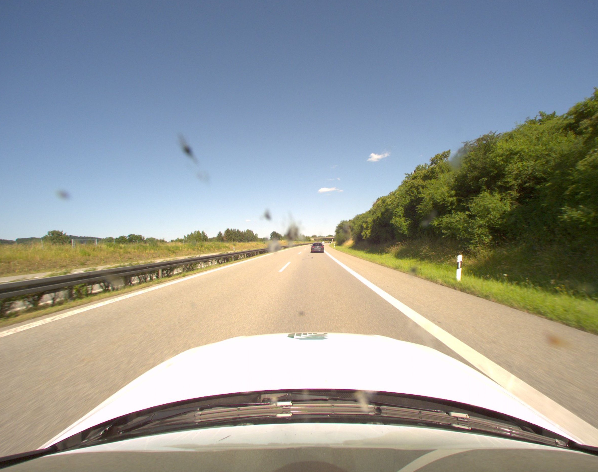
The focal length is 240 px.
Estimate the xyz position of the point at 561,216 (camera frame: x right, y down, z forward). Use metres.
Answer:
(7.68, -0.57, 7.01)

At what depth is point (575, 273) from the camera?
7.59 m

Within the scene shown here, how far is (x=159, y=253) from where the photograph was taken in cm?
3822

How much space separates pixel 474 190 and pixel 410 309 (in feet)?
48.1

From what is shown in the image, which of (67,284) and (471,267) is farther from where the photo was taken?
(471,267)

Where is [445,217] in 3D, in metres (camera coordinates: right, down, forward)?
(9.36, -1.16, 15.46)

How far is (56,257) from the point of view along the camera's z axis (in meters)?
24.2

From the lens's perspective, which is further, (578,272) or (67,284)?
(578,272)

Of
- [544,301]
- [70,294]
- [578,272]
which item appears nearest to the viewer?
[544,301]

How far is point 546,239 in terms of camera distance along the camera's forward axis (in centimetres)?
930

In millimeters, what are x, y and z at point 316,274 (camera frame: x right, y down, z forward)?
(801, 1756, 11312)

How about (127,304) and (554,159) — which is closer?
(127,304)

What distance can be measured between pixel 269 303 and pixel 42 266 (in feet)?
85.6

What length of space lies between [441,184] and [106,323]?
18224 mm

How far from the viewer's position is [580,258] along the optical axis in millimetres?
7948

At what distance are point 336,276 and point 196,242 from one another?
5028 centimetres

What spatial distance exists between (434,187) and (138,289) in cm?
1775

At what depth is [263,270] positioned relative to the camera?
13.2 m

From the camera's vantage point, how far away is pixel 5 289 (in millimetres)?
5046

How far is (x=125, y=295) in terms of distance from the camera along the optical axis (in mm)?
7076

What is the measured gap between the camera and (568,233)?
28.3 feet

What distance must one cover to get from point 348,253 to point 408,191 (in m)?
9.67

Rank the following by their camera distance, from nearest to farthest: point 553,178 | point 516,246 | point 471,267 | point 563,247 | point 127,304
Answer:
point 127,304 → point 563,247 → point 553,178 → point 516,246 → point 471,267
